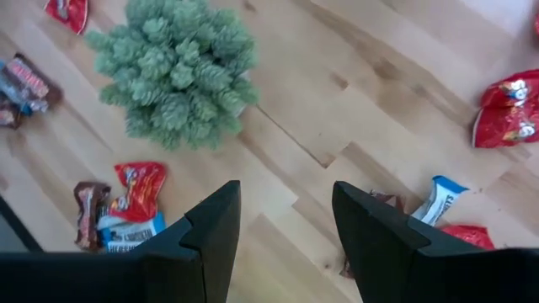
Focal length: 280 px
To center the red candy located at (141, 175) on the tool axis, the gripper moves 17.1cm left and 9.6cm down.
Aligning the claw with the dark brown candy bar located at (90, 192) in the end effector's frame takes 24.2cm left and 12.1cm down.
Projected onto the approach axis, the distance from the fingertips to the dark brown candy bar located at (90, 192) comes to 21.5cm.
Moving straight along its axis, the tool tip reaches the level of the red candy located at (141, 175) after 21.3cm.
